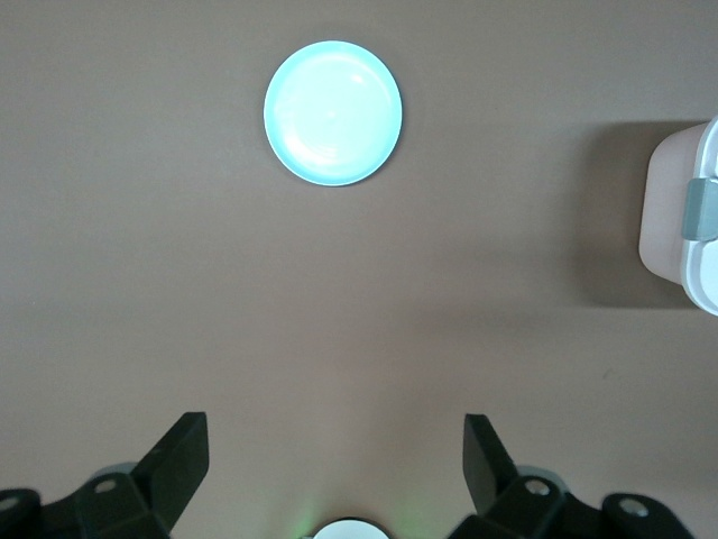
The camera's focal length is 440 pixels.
| point (172, 455) distance from viewpoint | 12.3 cm |
| point (521, 463) distance from viewpoint | 68.3 cm |
| point (638, 61) distance from viewpoint | 56.8 cm |
